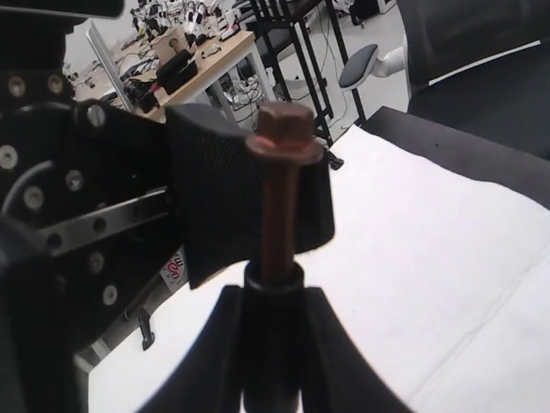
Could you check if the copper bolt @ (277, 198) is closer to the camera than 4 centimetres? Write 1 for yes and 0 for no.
0
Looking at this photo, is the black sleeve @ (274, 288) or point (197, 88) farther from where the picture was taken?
point (197, 88)
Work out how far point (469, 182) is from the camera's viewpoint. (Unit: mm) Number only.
494
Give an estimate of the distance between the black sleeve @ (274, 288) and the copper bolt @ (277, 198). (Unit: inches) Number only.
0.9
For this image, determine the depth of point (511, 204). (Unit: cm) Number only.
44.4
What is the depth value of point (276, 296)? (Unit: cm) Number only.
9.9
